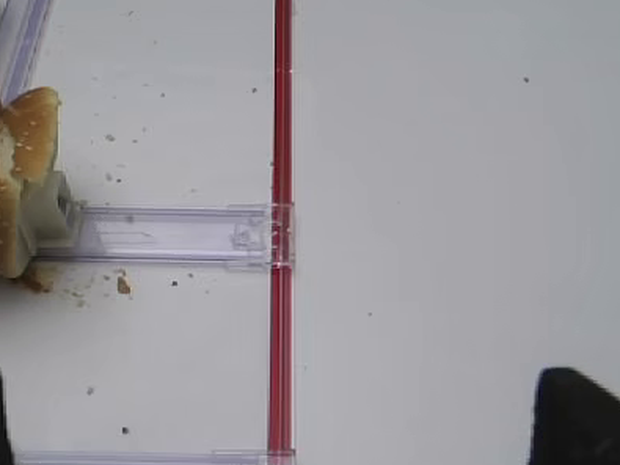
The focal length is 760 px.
I need the approach-axis distance from the fingertips to the red strip at x=278, y=255. Report lengths in cm. Tell me briefly.
About 26.8 cm.
Determine the left-right offset of the red strip at x=278, y=255 from the fingertips. Report lengths in cm. Tell me briefly.
Around 0.6 cm to the right.
